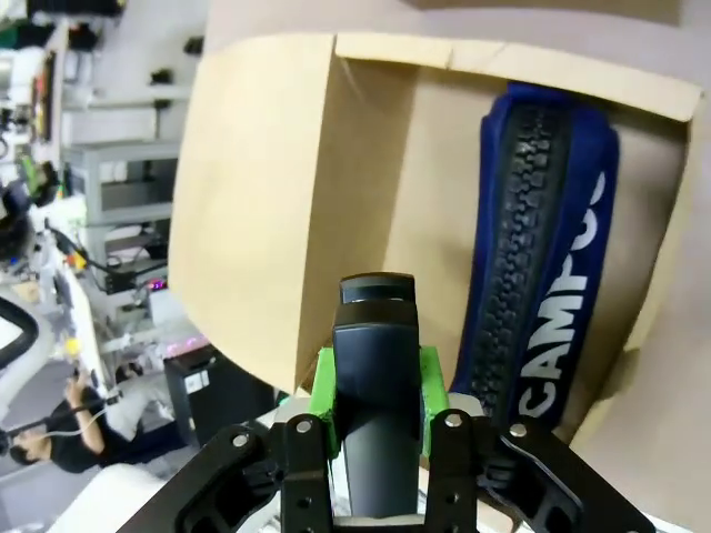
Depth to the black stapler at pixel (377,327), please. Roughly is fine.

12 cm or so.

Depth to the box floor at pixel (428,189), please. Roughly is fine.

27 cm or so.

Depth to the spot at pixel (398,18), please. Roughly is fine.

26 cm or so.

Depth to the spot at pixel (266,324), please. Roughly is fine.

28 cm or so.

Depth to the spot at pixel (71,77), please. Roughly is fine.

327 cm or so.

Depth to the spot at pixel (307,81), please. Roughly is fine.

21 cm or so.

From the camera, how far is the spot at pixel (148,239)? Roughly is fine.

207 cm from the camera.

